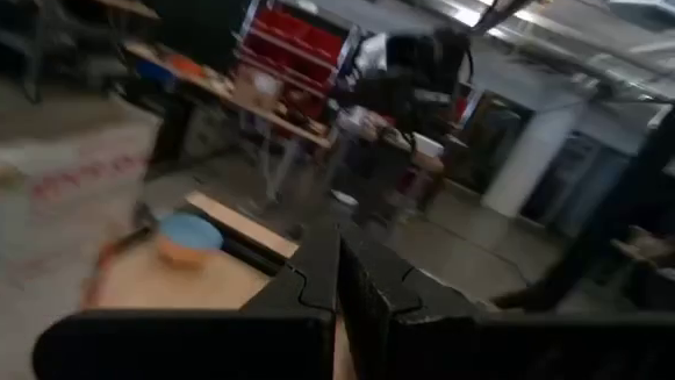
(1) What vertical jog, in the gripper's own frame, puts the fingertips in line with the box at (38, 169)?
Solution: 0.027 metres down
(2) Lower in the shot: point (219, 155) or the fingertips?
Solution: The fingertips
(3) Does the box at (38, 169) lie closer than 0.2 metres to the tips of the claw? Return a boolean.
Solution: False
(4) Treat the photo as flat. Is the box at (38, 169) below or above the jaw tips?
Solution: Above
